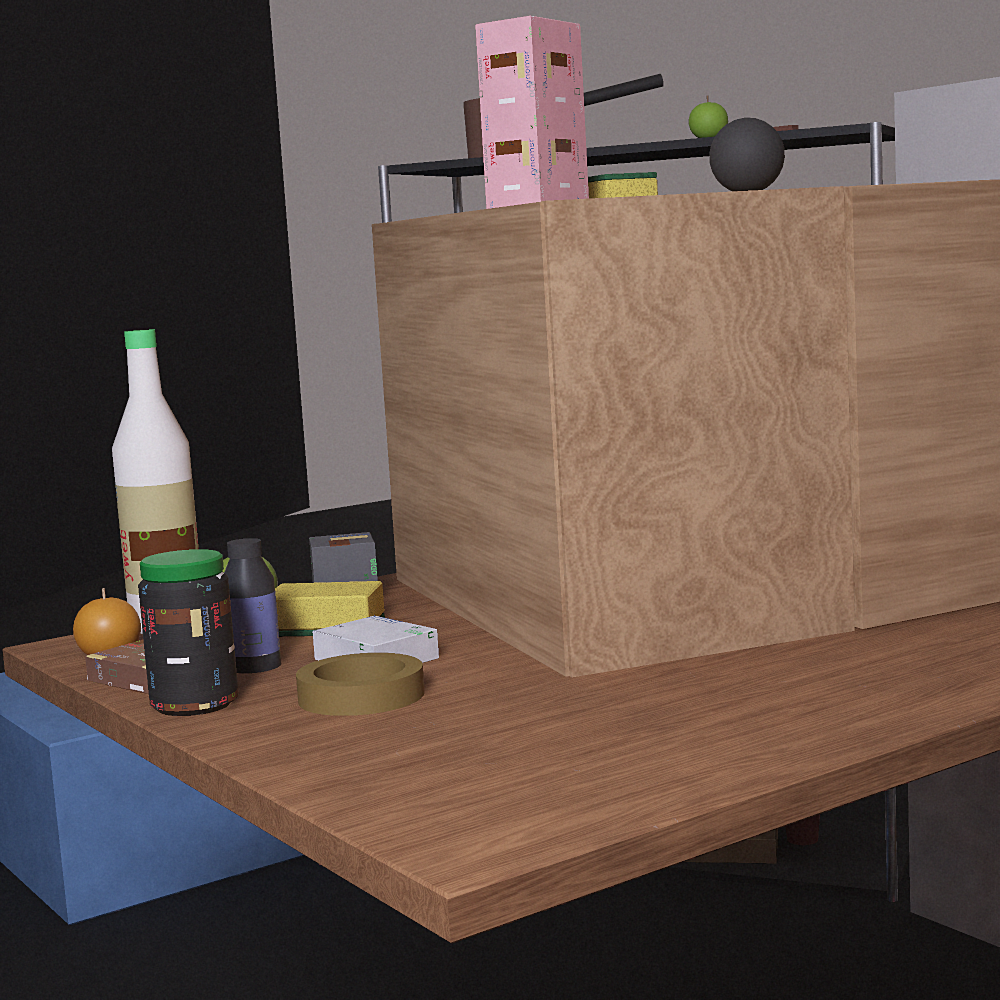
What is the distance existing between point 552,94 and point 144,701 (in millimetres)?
687

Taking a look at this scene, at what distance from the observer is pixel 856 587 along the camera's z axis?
4.624ft

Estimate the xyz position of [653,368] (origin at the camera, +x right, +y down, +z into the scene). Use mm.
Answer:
(128, -110, 1310)

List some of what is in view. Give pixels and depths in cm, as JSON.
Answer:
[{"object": "bottle", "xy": [150, 469], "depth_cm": 154.3}]

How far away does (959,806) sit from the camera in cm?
229.1

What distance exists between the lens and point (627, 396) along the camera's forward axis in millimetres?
1305

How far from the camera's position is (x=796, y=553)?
1384mm

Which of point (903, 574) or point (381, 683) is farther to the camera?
point (903, 574)

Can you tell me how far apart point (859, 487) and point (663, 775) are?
434 millimetres

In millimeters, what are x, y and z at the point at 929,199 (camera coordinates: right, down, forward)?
(380, -266, 1387)

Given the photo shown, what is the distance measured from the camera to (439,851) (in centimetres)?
95.2

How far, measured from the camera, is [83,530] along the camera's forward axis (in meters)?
5.361

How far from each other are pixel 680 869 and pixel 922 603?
126.3 cm

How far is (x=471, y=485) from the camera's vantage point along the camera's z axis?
4.894 ft

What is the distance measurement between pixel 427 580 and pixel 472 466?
0.706 feet

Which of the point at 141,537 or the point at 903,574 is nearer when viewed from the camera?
the point at 903,574

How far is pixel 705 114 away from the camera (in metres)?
2.387
